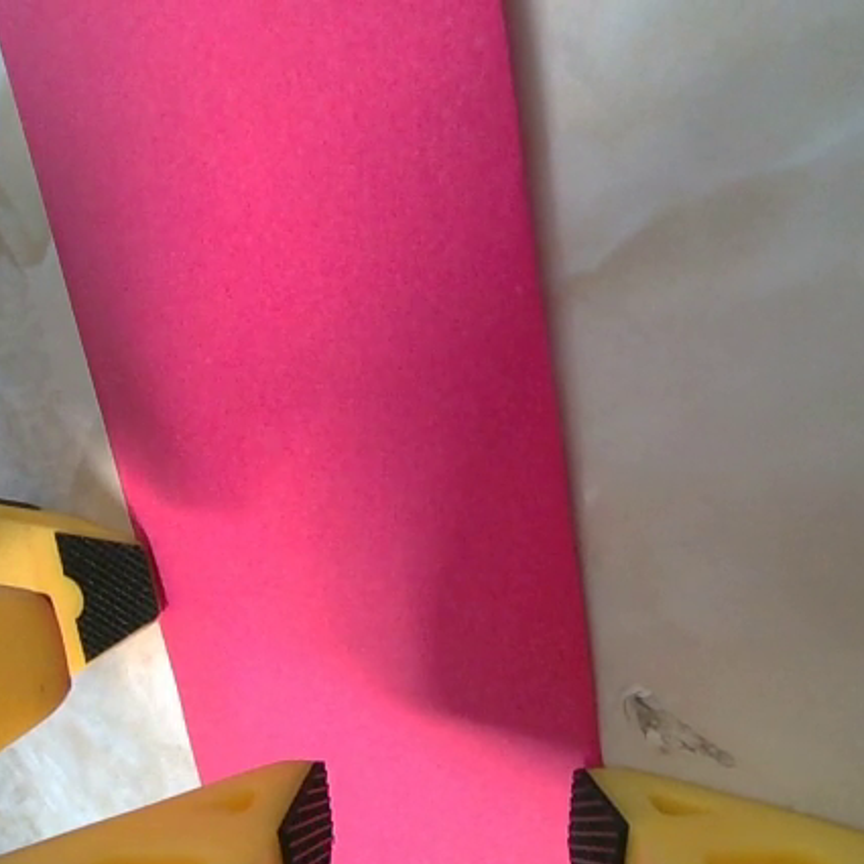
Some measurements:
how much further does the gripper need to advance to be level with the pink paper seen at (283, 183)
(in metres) Roughly 0.031 m
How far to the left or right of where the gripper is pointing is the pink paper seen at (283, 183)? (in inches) Left 0.8 in
